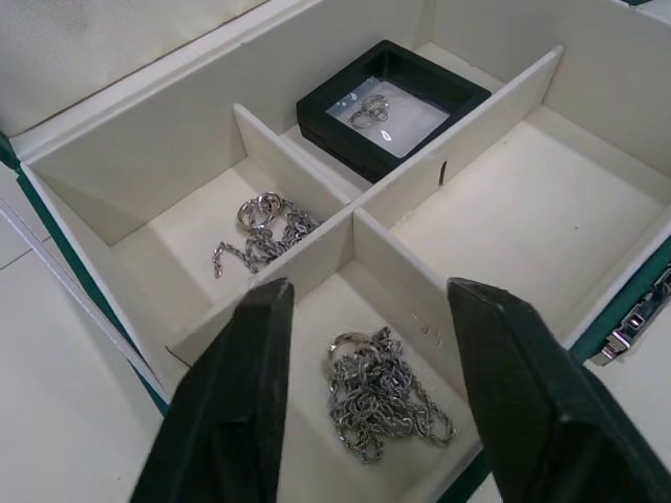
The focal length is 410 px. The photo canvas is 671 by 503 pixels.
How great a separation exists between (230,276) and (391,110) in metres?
0.113

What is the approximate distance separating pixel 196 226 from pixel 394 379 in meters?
0.107

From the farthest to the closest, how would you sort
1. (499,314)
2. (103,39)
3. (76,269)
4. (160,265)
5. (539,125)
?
1. (539,125)
2. (160,265)
3. (103,39)
4. (76,269)
5. (499,314)

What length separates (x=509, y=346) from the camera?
0.225 ft

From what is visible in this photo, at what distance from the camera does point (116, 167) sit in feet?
0.530

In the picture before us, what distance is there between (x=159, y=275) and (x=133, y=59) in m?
0.086

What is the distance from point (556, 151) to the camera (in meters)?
0.201

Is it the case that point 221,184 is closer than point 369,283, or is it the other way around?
point 369,283

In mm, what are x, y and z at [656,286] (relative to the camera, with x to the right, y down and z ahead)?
(85, 10, 108)

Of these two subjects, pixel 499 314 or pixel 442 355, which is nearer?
pixel 499 314

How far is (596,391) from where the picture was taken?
0.200 ft

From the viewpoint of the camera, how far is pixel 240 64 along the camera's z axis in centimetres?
17.0

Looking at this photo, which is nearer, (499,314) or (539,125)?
(499,314)

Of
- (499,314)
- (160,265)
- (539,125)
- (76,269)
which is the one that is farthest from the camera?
(539,125)

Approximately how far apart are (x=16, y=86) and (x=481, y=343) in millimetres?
167

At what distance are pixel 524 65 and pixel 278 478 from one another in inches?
8.55

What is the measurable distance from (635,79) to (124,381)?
9.76 inches

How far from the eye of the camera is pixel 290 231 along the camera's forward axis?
179 millimetres

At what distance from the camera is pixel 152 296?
170mm

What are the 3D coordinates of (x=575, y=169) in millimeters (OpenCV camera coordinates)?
(114, -38, 195)

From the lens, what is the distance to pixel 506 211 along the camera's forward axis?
0.185 metres

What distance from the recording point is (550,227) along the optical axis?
0.590 feet

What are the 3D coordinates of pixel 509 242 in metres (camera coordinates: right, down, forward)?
(0.074, -0.003, 0.177)
